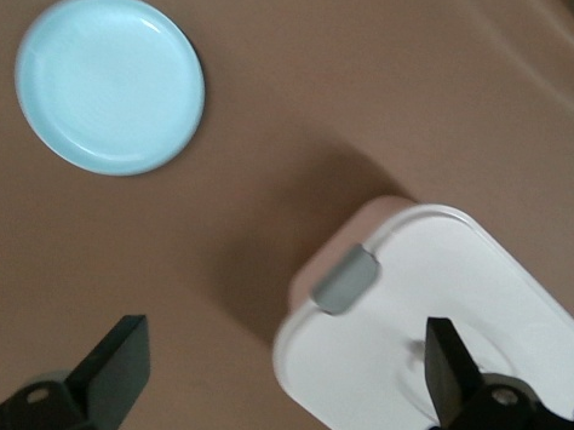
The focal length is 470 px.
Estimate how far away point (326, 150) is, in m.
0.550
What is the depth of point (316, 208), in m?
0.562
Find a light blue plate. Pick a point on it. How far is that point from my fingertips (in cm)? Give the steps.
Where the fingertips would meet: pixel (286, 342), depth ≈ 16.4 cm
Light blue plate: pixel (112, 84), depth ≈ 49.8 cm
Forward = object depth - fingertip depth = 49.8 - 16.4 = 33.4 cm
Right of the fingertips ≈ -20.7 cm
Down from the fingertips ≈ -14.9 cm
Total distance = √(forward² + right² + down²) = √(33.4² + (-20.7)² + (-14.9)²) = 42.0 cm
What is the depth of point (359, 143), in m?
0.553
